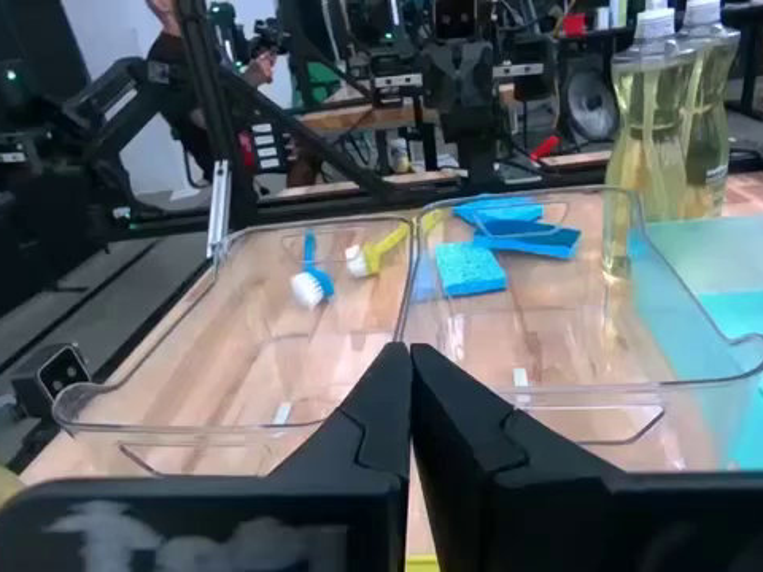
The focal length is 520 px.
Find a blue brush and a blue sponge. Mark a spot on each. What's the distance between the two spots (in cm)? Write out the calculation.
Blue brush: at (493, 208), depth ~ 66.8 cm
Blue sponge: at (472, 275), depth ~ 52.1 cm
Difference in the image plane ~ 10.5 cm
Depth difference = 66.8 - 52.1 = 14.7 cm
Distance = sqrt(difference in the image plane**2 + depth difference**2) = sqrt(10.5**2 + 14.7**2) = 18.1 cm
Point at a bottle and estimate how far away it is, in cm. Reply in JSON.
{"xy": [701, 34], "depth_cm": 42.7}
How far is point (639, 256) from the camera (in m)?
0.43
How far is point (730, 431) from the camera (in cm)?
30.6
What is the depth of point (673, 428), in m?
0.32
